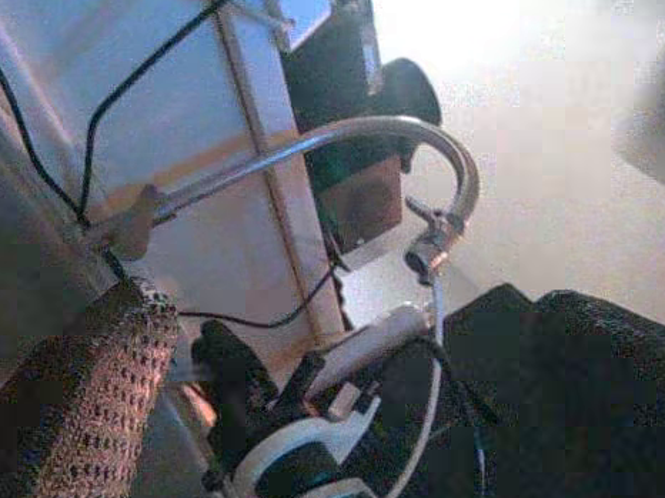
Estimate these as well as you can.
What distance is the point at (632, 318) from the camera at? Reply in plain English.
The point at (632, 318) sits about 8.6 centimeters away.

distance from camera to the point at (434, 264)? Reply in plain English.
Its depth is about 46.4 centimeters.

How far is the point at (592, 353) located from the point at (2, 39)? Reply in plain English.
Just about 45.8 centimeters.

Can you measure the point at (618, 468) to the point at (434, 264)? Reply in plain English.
38.9 centimeters

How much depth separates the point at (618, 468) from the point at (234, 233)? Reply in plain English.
By about 57.2 centimeters.

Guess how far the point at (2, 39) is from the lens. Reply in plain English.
40.9 centimeters, roughly.

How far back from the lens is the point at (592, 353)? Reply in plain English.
The camera is 8.6 centimeters from the point at (592, 353).

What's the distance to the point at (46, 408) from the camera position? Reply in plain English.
It's roughly 6.4 centimeters from the lens.

